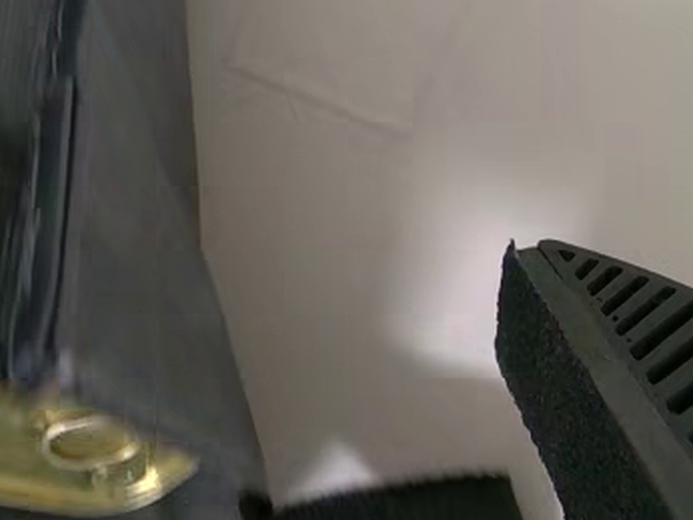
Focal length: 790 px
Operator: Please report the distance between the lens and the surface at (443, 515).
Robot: Close to 14.6 centimetres.
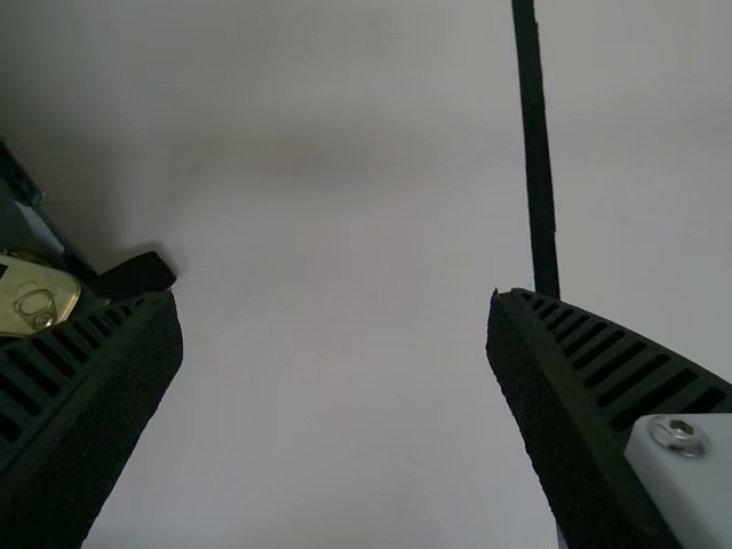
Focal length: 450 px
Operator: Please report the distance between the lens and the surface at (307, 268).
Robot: Close to 35.1 centimetres.
